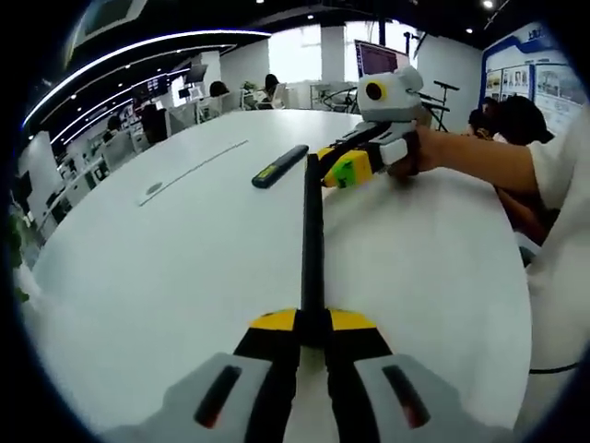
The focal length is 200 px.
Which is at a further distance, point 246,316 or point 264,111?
point 264,111

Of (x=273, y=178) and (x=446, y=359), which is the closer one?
(x=446, y=359)

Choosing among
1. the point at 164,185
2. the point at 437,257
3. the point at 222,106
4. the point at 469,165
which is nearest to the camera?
the point at 437,257

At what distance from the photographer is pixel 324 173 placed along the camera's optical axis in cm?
18.8

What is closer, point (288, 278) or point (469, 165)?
point (288, 278)

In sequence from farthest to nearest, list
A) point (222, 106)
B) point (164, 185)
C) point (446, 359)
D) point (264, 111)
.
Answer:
point (222, 106), point (264, 111), point (164, 185), point (446, 359)

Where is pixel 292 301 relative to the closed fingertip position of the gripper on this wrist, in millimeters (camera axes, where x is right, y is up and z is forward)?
(-10, -6, 11)

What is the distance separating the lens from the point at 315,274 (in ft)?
0.390

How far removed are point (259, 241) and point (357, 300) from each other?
104 mm

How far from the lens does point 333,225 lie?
0.636ft

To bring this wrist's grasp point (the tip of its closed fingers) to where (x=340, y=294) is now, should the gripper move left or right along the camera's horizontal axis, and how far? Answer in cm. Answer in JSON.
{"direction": "right", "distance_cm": 2.6}

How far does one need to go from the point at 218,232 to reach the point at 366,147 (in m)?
0.173

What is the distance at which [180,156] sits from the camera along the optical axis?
1.332 ft

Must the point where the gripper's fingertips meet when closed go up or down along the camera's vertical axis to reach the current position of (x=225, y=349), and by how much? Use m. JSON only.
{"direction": "down", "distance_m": 0.035}

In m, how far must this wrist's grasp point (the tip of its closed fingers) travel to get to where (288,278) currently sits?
0.031

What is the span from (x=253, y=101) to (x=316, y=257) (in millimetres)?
3367

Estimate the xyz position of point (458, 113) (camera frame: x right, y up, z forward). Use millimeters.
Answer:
(3019, 2234, 2554)

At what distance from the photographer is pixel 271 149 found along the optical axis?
0.366m

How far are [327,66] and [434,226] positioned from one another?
483.3 cm

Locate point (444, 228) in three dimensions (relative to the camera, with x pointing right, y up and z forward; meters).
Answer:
(0.156, -0.004, 0.185)

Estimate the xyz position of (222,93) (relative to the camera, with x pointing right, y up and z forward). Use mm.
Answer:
(-1173, 1767, 1991)

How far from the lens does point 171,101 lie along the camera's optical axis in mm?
3537

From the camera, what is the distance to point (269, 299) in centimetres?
13.6

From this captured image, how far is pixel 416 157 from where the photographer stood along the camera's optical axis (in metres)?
0.229

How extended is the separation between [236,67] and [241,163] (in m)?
5.895

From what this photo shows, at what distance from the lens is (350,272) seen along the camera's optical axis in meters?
0.152

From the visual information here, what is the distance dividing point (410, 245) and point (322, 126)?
0.440 m
